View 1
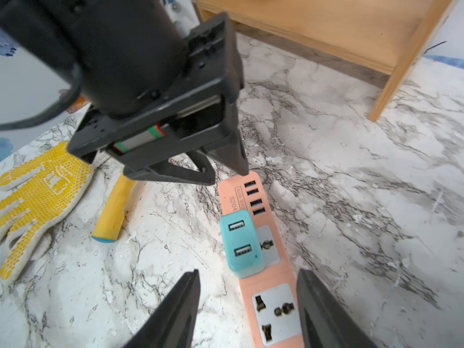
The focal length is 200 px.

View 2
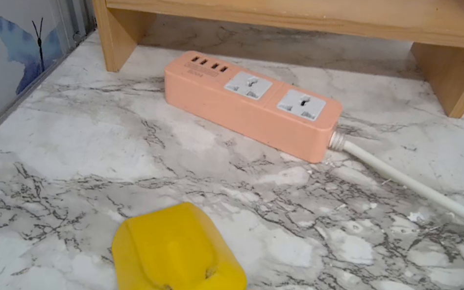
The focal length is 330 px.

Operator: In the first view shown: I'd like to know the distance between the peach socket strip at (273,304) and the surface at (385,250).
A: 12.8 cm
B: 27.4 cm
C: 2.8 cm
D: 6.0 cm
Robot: A
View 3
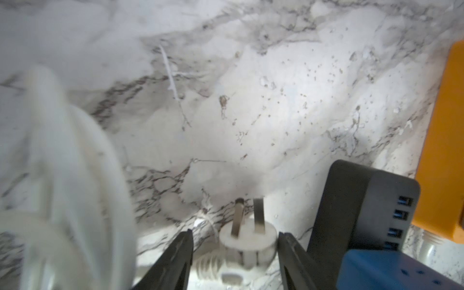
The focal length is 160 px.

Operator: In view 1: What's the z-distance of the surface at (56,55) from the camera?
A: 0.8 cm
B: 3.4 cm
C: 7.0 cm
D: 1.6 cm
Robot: C
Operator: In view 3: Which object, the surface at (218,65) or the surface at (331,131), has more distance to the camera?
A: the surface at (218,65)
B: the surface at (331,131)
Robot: B
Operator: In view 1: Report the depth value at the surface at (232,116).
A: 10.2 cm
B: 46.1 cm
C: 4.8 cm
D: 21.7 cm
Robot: A
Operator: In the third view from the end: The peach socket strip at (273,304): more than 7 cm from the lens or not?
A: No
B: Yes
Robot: B
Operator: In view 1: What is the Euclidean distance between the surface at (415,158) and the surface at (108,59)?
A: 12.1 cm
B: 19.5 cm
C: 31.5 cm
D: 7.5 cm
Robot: C
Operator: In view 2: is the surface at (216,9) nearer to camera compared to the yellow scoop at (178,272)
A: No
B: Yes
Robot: A
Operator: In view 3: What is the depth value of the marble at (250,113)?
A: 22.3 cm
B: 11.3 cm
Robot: B
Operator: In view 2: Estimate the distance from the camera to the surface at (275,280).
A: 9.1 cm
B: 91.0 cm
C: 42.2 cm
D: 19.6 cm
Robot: D
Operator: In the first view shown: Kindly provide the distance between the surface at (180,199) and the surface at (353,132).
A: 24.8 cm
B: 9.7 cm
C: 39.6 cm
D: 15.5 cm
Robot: A
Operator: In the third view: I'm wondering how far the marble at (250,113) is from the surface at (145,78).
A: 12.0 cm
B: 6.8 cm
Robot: B
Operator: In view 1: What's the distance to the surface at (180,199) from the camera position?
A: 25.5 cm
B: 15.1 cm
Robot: A
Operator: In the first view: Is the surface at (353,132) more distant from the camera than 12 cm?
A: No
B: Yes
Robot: B
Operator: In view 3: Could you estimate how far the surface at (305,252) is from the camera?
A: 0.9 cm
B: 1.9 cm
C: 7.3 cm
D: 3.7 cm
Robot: C
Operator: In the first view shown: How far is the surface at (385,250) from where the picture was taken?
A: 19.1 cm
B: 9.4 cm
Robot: A
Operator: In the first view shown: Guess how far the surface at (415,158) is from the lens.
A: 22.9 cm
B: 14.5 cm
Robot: A
